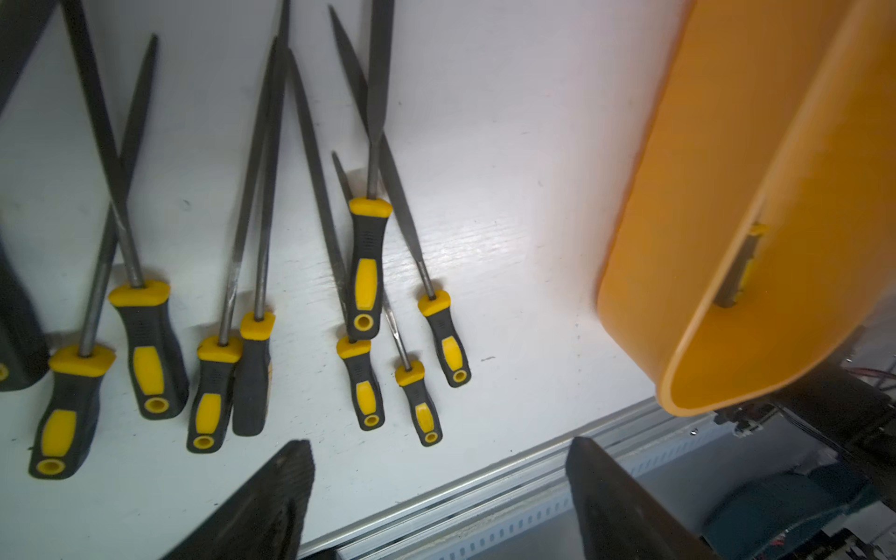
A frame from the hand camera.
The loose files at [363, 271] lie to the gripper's left.
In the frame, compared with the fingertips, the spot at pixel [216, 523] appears lower.
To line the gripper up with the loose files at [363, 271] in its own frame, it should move 3 centimetres to the left and 3 centimetres up.
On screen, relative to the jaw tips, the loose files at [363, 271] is higher.
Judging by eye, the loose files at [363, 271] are 13 centimetres from the camera.
